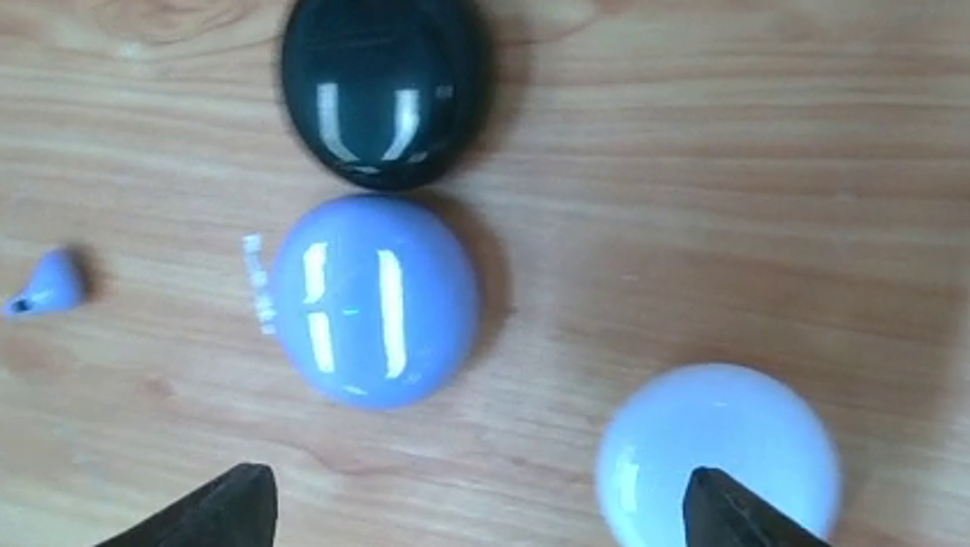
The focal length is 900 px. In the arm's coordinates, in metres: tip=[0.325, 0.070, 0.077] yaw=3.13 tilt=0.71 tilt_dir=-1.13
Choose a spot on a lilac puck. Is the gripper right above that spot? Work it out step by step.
Lilac puck: at (376, 297)
Where the gripper would land: (585, 397)
Gap right in the image ≈ -0.041 m
Gap up in the image ≈ 0.024 m
Image right, in the arm's axes = (cos(yaw), sin(yaw)) = (cos(3.13), sin(3.13)) = (-1.000, 0.012)
Image up, in the arm's axes = (-sin(yaw), cos(yaw)) = (-0.012, -1.000)
Move = gap right × image right + gap up × image up = -0.041 × (-1.000, 0.012) + 0.024 × (-0.012, -1.000) = (0.041, -0.024) m
Goal = tip + move = (0.325, 0.070) + (0.041, -0.024) = (0.366, 0.046) m
Length of the move = √(0.041² + (-0.024)²) = 0.048 m
Lined up (within 0.02 m)? 0.048 ≥ 0.02, so no
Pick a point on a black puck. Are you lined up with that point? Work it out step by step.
Black puck: at (387, 68)
Where the gripper would land: (585, 397)
Gap right in the image ≈ -0.037 m
Gap up in the image ≈ 0.071 m
Image right, in the arm's axes = (cos(yaw), sin(yaw)) = (cos(3.13), sin(3.13)) = (-1.000, 0.012)
Image up, in the arm's axes = (-sin(yaw), cos(yaw)) = (-0.012, -1.000)
Move = gap right × image right + gap up × image up = -0.037 × (-1.000, 0.012) + 0.071 × (-0.012, -1.000) = (0.036, -0.071) m
Goal = tip + move = (0.325, 0.070) + (0.036, -0.071) = (0.361, -0.001) m
Length of the move = √(0.036² + (-0.071)²) = 0.080 m
Lined up (within 0.02 m)? 0.080 ≥ 0.02, so no
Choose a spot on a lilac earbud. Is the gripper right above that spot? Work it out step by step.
Lilac earbud: at (49, 281)
Where the gripper would land: (585, 397)
Gap right in the image ≈ -0.146 m
Gap up in the image ≈ 0.020 m
Image right, in the arm's axes = (cos(yaw), sin(yaw)) = (cos(3.13), sin(3.13)) = (-1.000, 0.012)
Image up, in the arm's axes = (-sin(yaw), cos(yaw)) = (-0.012, -1.000)
Move = gap right × image right + gap up × image up = -0.146 × (-1.000, 0.012) + 0.020 × (-0.012, -1.000) = (0.146, -0.022) m
Goal = tip + move = (0.325, 0.070) + (0.146, -0.022) = (0.471, 0.048) m
Length of the move = √(0.146² + (-0.022)²) = 0.148 m
Lined up (within 0.02 m)? 0.148 ≥ 0.02, so no
